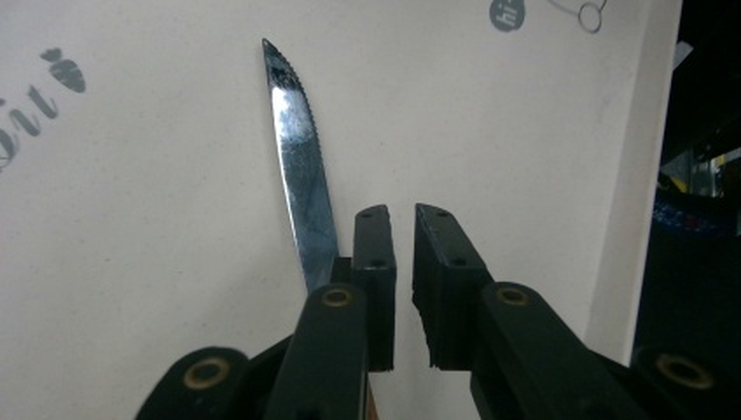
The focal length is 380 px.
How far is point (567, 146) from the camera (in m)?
0.17
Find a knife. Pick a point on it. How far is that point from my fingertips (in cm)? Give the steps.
Where the fingertips would meet: pixel (403, 235), depth: about 11.4 cm
Knife: pixel (297, 139), depth: about 14.2 cm
Ahead = object depth - fingertip depth = 14.2 - 11.4 = 2.8 cm
Right of the fingertips: about -3.7 cm
Down from the fingertips: about -3.4 cm
Total distance = sqrt(ahead^2 + right^2 + down^2) = sqrt(2.8^2 + (-3.7)^2 + (-3.4)^2) = 5.8 cm
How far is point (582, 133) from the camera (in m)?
0.18
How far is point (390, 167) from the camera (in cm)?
14.9
